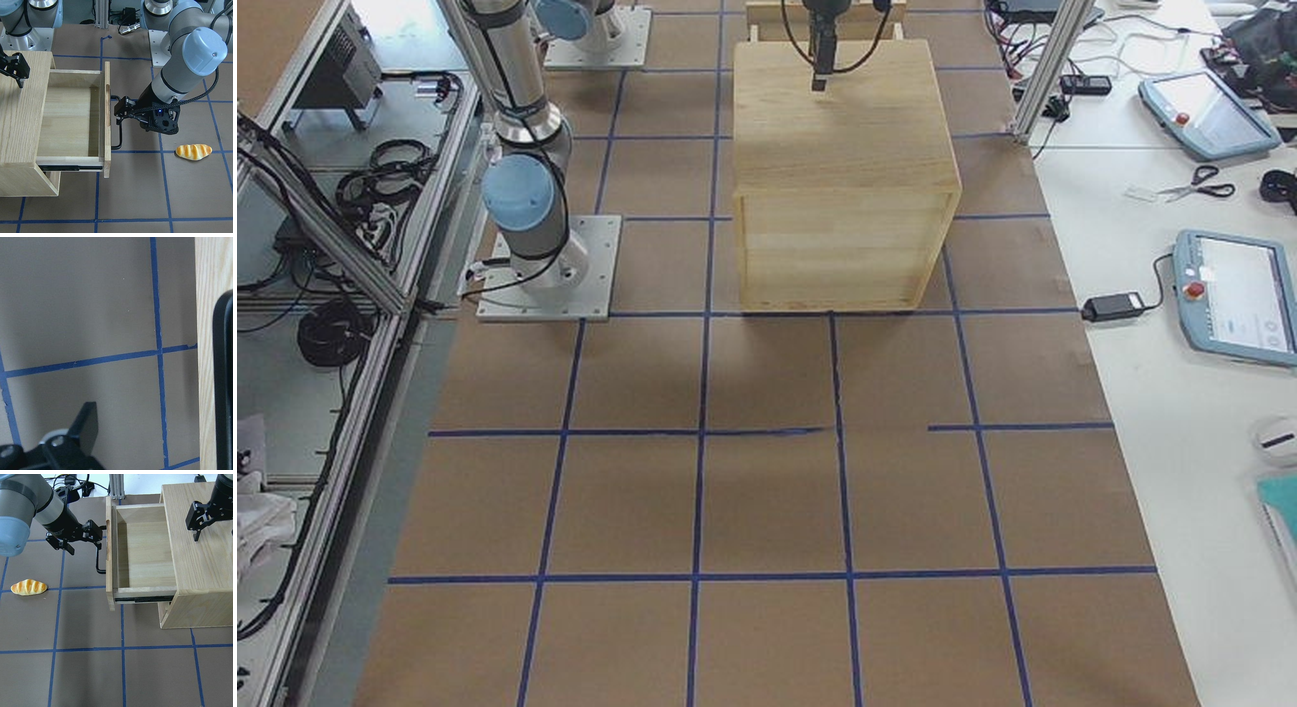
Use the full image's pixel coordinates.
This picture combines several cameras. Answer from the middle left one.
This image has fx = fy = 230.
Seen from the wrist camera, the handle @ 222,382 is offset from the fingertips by 3.4 cm to the right.
